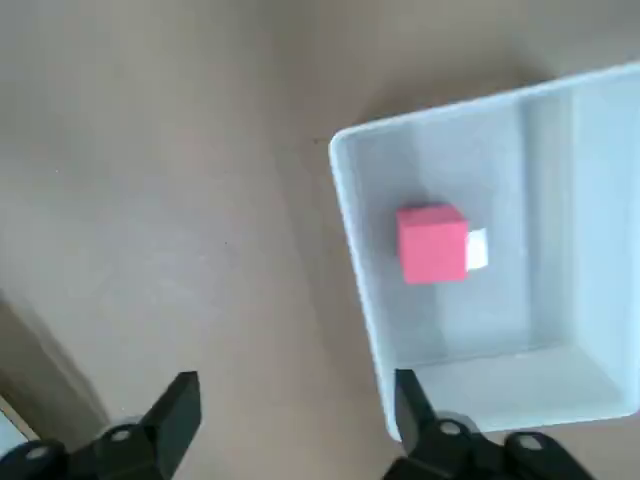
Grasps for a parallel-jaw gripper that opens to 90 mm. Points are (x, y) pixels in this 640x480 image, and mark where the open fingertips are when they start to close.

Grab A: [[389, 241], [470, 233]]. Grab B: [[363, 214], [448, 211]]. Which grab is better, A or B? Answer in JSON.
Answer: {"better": "A", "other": "finger_hits_object"}

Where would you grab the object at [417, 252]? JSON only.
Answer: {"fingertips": [[388, 246], [470, 238]]}

